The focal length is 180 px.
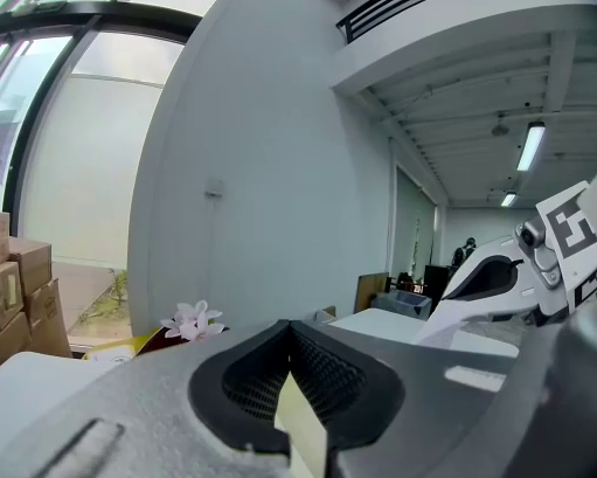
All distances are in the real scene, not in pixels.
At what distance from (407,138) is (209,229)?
274.2 centimetres

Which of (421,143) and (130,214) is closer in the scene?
(130,214)

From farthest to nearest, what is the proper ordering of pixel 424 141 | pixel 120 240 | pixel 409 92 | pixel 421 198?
pixel 421 198 → pixel 424 141 → pixel 409 92 → pixel 120 240

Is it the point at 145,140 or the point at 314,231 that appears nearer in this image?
the point at 145,140

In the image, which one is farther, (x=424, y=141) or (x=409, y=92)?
(x=424, y=141)

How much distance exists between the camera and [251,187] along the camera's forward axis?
915 millimetres

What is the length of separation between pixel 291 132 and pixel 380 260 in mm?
1544

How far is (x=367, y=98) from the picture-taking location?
4.718ft

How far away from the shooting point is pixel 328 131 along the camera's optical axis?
1259 mm

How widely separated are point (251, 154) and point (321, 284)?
100.0 cm

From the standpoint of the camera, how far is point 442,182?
345.4 centimetres

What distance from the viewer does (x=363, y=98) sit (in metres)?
1.403

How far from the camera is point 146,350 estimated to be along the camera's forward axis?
18.4cm

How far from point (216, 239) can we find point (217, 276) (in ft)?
0.629

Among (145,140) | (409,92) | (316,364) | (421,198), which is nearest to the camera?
(316,364)

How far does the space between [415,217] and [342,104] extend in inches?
103.68

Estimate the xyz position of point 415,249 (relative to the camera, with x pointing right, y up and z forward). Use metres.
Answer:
(2.332, -0.213, 3.204)

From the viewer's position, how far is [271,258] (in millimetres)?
1021

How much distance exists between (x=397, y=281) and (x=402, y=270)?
0.225 meters

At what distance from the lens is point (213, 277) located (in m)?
0.814

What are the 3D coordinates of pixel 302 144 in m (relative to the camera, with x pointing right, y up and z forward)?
(0.030, 0.640, 1.106)

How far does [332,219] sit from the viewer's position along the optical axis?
1322mm

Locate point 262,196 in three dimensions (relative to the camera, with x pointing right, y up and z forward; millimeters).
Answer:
(-202, 237, 958)
